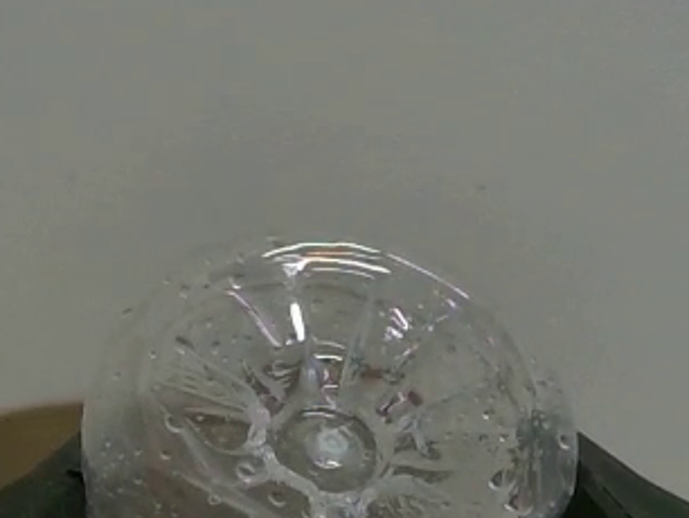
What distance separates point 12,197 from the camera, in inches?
13.5 in
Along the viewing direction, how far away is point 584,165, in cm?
27.2 cm
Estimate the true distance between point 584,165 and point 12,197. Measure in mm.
214 mm
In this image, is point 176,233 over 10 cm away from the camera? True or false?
true
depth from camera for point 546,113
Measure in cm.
27.2 cm
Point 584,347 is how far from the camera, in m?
0.286 m
